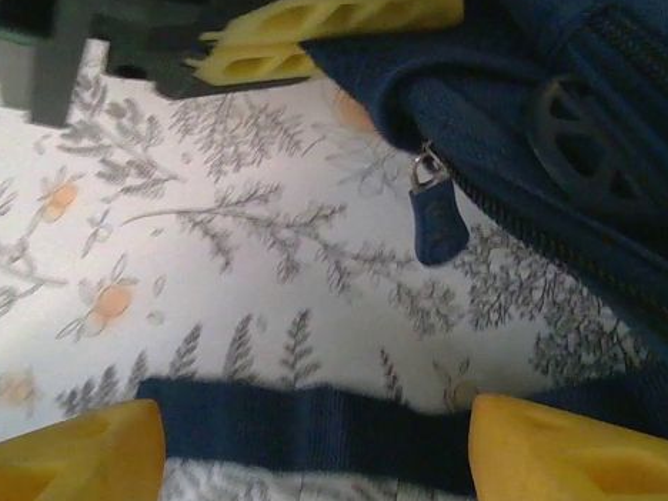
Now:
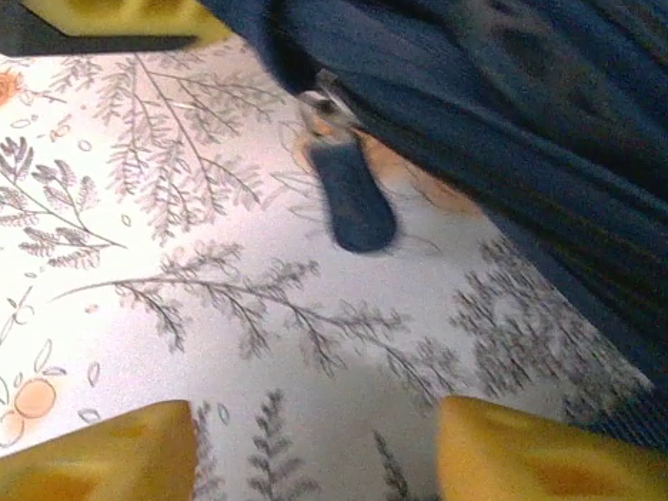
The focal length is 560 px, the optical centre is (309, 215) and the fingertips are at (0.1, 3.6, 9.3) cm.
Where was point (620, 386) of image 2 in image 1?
[584, 328]
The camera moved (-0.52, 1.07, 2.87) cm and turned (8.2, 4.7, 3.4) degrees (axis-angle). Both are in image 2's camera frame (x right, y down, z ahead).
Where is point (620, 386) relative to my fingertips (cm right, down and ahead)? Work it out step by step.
In image 1: (584, 328)
Lens distortion: small
Without the rotation = (584, 328) rotated by (-8.2, -4.7, -3.4) degrees = (547, 393)
Shift in x = 547 − 620 = -73 px
Pixels from centre = 547 − 309 = 238 px
Depth = (focal length × move right − pixels from centre × move ahead) / shift = (560 × (-0.52) − 238 × 2.87) / (-73) = (-291.2 − 683.06) / (-73) = -974.26 / (-73) = 13.3 cm
Right of the camera = (x − centre x) × depth / focal length = (620 − 309) × 13.3 / 560 = 7.4 cm
Down from the camera = (y − centre y) × depth / focal length = (386 − 215) × 13.3 / 560 = 4.1 cm
From the fingertips = (right, down, depth) − fingertips = (7.4, 4.1, 13.3) − (0.1, 3.6, 9.3) = (7.3, 0.5, 4.0) cm
Between the fingers? no
